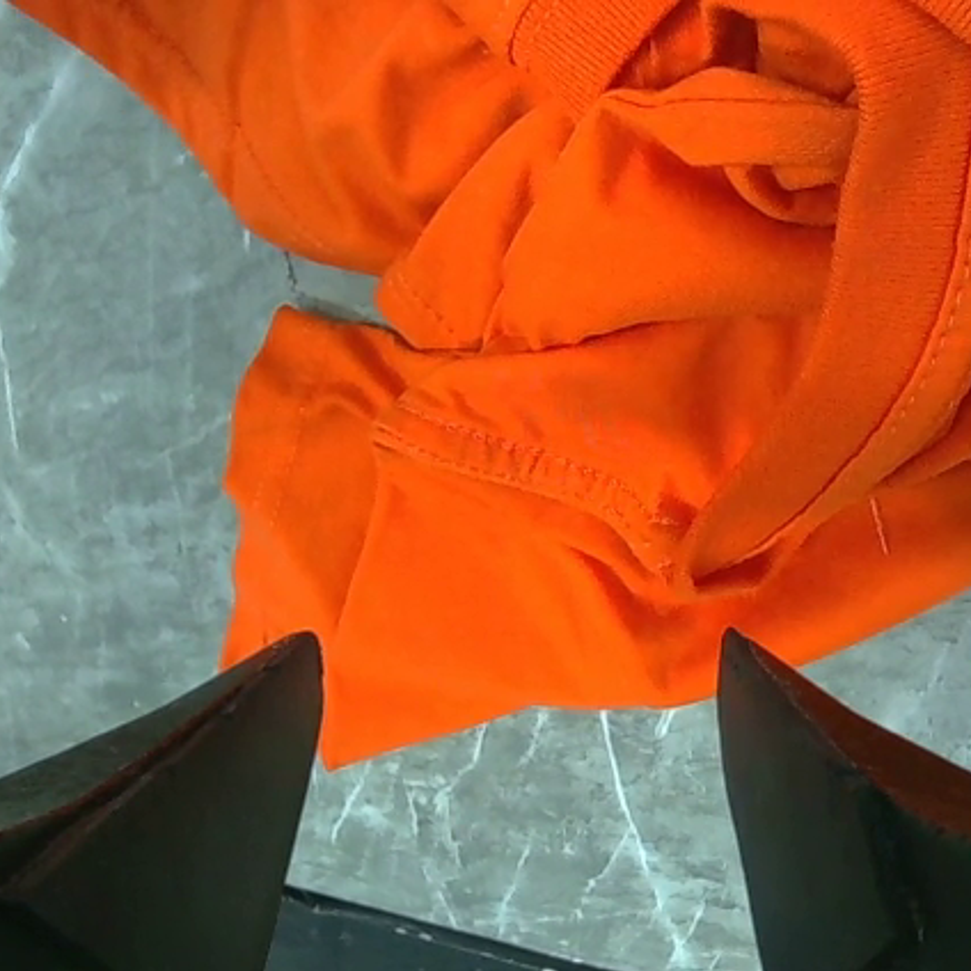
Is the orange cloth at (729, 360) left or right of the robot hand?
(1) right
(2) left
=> (1) right
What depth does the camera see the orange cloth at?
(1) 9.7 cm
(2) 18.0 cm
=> (2) 18.0 cm
